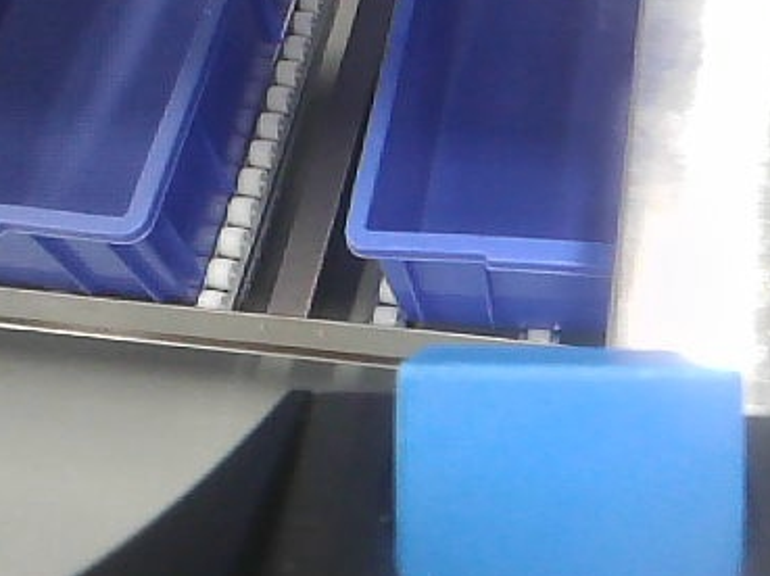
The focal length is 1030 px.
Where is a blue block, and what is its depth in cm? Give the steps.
Location: (574, 535)
Edges: (395, 535), (743, 535)
Apparent span = 743 − 395 = 348 px
Actual span ≈ 3.2 cm
Distance = focal length × actual span ÷ apparent span = 1030 × 3.2 ÷ 348 = 9.5 cm
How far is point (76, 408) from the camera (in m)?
1.04
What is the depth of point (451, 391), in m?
0.10
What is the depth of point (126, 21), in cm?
103.7
